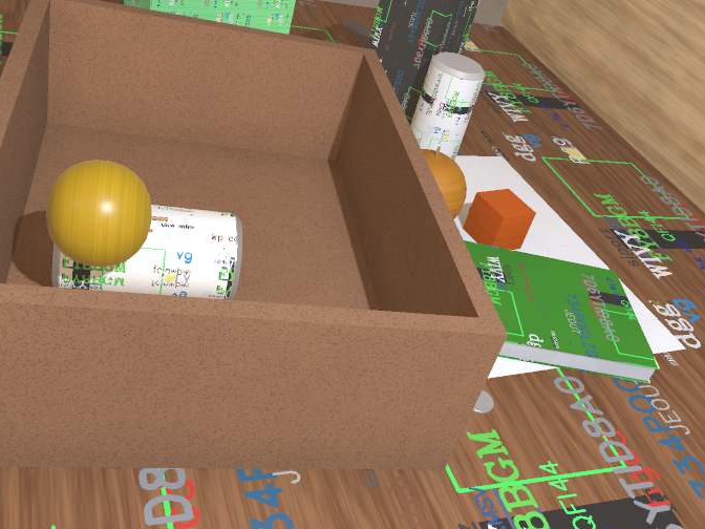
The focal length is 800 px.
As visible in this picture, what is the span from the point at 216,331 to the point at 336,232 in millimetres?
308

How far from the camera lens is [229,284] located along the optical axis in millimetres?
563

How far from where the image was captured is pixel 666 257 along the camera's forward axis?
83.0cm

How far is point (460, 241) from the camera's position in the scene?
52.3 cm

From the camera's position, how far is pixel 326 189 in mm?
767

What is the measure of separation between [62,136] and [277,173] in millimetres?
194

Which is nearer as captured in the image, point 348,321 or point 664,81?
point 348,321

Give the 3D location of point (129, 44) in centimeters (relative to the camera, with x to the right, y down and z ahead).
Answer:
(-19.5, -19.2, 70.9)

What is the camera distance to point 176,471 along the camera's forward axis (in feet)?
1.557

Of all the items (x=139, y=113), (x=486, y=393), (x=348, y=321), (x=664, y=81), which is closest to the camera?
(x=348, y=321)

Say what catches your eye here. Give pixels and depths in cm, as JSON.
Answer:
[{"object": "book", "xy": [563, 314], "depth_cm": 66.9}, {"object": "can", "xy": [447, 102], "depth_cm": 74.8}, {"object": "cube", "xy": [498, 219], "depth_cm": 73.2}]

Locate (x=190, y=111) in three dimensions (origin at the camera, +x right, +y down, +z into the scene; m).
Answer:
(-0.152, -0.143, 0.757)

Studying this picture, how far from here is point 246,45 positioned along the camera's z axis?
0.726 meters

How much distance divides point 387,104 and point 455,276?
22.5 centimetres

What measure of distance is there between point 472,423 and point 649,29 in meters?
0.689

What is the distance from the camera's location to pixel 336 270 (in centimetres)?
66.6

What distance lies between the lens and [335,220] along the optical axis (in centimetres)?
72.6
